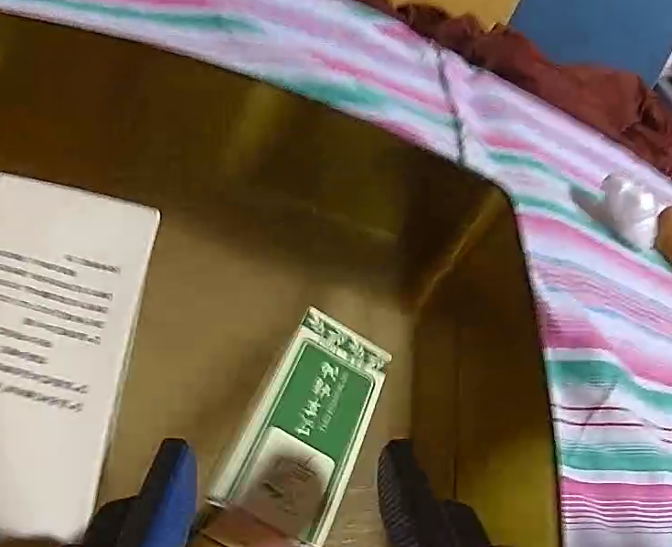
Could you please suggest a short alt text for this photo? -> Green-and-white packet inside a gold-coloured container
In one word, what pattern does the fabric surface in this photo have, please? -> Striped
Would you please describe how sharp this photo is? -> The photo is somewhat blurry, so the printed text is hard to read.
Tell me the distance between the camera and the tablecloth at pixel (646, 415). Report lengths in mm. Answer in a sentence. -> Seen from the camera, the tablecloth at pixel (646, 415) lies at a depth of 257 mm.
